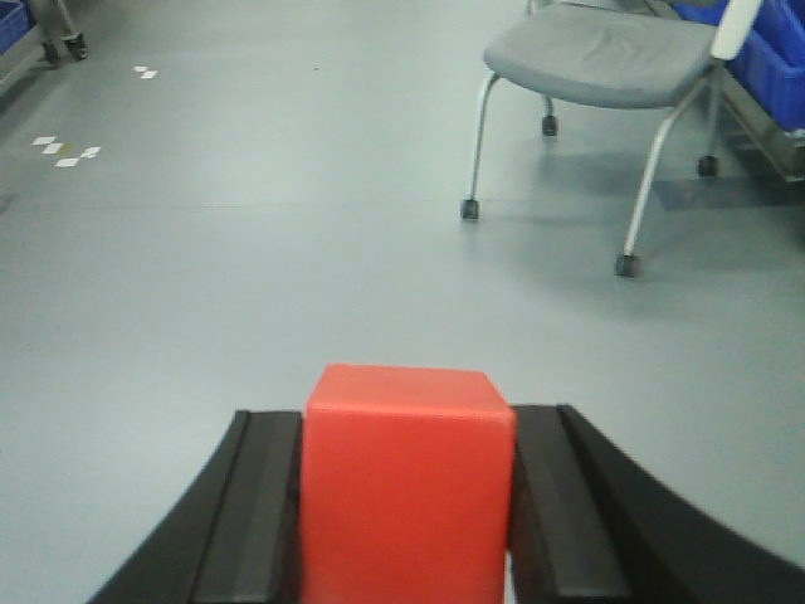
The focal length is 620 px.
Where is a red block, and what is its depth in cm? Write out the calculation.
Location: (409, 447)
Opposite edges: (302, 483), (510, 490)
Size in pixels = √((510 − 302)² + (490 − 483)²) = 208 px
Actual size ≈ 3.5 cm
Distance from the camera = focal length × actual size / size in pixels = 620 × 3.5 / 208 = 10.4 cm
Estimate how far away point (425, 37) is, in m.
2.51
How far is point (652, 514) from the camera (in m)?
0.08
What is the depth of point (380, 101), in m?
2.16
